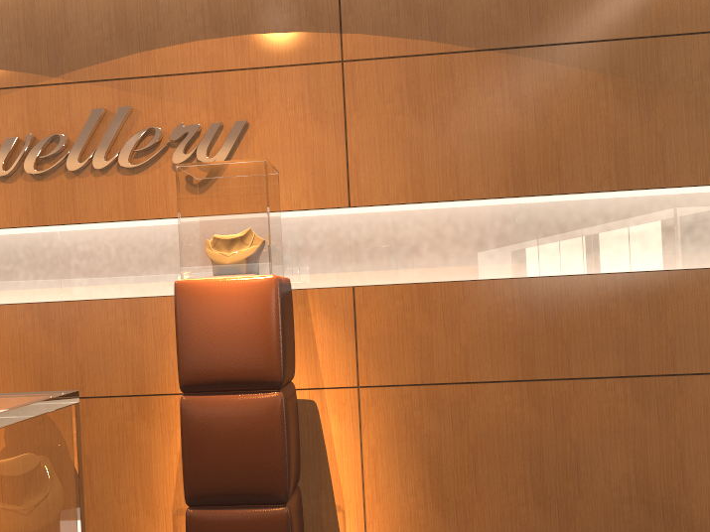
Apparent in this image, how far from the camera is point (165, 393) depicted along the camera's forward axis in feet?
14.8

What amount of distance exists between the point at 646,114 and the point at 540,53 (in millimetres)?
601

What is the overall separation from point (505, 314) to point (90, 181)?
2256 millimetres

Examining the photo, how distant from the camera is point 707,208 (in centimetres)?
445

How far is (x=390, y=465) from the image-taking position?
4.46m

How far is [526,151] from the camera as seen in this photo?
14.7 feet

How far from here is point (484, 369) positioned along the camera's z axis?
14.6 ft

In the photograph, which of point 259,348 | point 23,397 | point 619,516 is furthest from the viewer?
point 619,516

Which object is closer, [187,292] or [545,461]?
[187,292]

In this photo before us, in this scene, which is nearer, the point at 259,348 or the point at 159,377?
the point at 259,348

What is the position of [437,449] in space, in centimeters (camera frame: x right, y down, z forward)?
(41, 93, 445)

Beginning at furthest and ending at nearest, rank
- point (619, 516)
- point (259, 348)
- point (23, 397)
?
1. point (619, 516)
2. point (259, 348)
3. point (23, 397)

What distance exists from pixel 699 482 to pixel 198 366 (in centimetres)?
253

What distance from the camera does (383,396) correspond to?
14.7 feet

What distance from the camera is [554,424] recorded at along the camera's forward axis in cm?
443

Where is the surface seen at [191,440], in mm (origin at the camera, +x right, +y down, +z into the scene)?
(-697, 742, 3688)

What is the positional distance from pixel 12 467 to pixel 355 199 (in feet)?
10.9

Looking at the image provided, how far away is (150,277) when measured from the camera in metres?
4.55

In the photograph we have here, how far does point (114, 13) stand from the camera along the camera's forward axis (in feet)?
15.1

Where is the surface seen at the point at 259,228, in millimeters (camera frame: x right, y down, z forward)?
(-408, -159, 3752)

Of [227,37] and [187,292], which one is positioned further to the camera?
[227,37]

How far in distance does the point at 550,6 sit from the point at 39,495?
382 cm

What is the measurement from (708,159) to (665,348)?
3.11 ft
